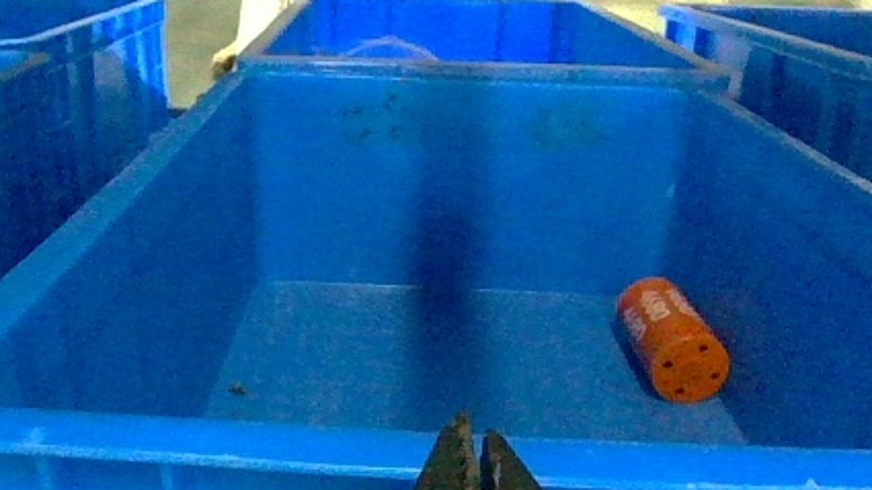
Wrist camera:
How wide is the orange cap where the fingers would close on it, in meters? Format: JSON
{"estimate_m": 0.045}
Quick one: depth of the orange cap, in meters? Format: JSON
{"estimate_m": 0.471}
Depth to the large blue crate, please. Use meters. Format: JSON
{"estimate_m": 0.166}
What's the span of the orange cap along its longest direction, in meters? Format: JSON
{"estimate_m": 0.086}
